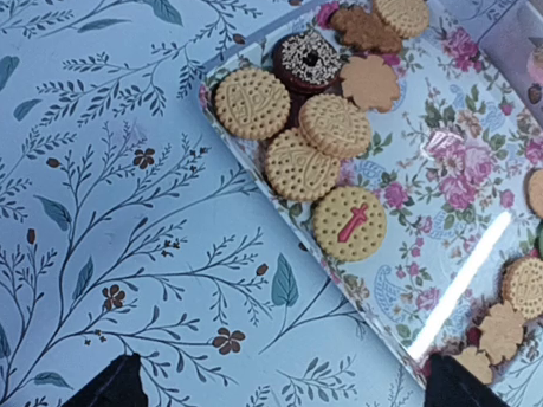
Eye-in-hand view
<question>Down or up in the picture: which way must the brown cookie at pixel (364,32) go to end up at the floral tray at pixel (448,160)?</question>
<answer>down</answer>
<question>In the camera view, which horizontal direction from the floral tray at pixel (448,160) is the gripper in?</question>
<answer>left</answer>
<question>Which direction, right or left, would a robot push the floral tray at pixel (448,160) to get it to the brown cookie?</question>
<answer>left</answer>
